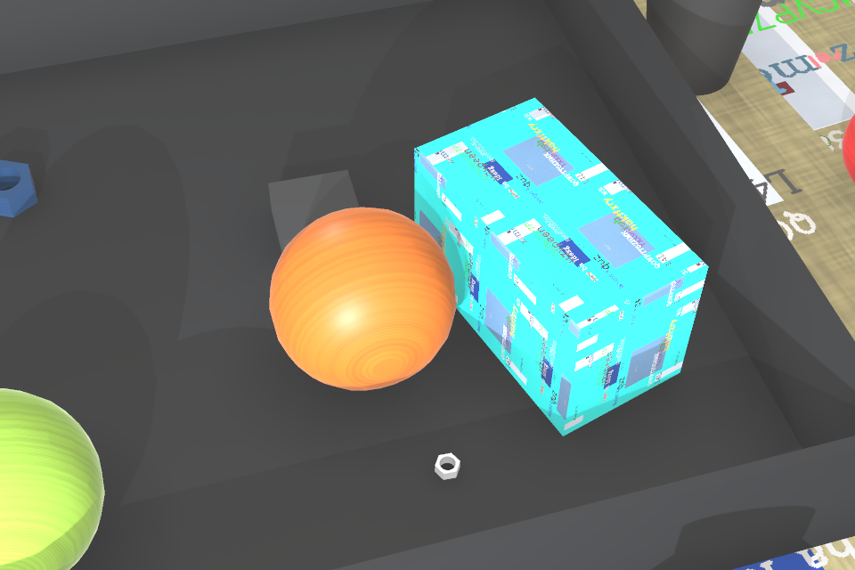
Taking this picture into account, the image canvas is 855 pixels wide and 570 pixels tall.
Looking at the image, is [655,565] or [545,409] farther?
[545,409]

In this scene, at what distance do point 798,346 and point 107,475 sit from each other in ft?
0.98

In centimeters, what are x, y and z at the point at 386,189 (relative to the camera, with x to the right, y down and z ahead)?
(-2.1, -5.0, 65.6)

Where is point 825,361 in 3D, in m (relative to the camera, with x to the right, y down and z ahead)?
(0.162, 0.031, 0.518)

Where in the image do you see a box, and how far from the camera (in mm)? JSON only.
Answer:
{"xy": [557, 263], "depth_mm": 523}

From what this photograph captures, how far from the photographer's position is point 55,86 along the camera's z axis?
0.71 metres

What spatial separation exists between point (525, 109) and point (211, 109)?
0.20 m

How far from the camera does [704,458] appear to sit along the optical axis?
1.806 ft

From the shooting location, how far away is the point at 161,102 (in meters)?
0.70

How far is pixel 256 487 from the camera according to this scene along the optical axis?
539 mm

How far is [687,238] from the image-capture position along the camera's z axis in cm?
62.9

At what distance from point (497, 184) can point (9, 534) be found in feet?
0.80

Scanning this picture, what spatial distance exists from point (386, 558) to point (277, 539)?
0.10m

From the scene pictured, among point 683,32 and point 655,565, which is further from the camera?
point 683,32

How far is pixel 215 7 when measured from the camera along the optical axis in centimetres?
72.1

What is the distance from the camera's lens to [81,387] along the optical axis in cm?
57.2

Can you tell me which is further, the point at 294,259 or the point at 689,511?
the point at 294,259

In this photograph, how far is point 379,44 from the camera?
733 millimetres
